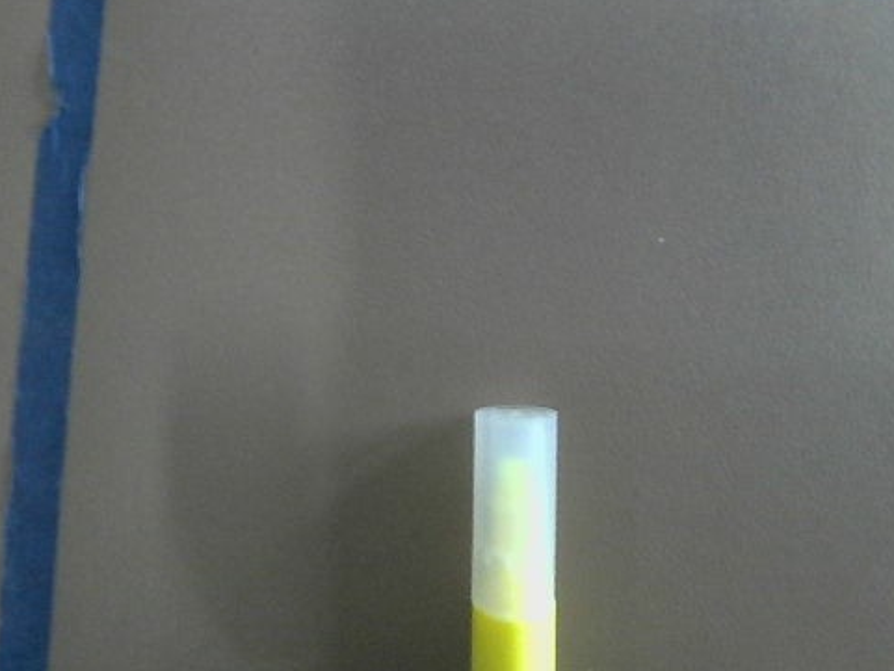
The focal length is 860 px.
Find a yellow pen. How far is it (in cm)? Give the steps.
Pixel: (513, 606)
Edges: (472, 555), (553, 556)
Size in pixels = √((553 − 472)² + (556 − 555)²) = 81 px
Actual size ≈ 1.5 cm
Distance from the camera = focal length × actual size / size in pixels = 860 × 1.5 / 81 = 15.9 cm
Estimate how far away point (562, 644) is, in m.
0.168
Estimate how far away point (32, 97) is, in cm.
16.4
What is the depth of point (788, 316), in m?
0.174
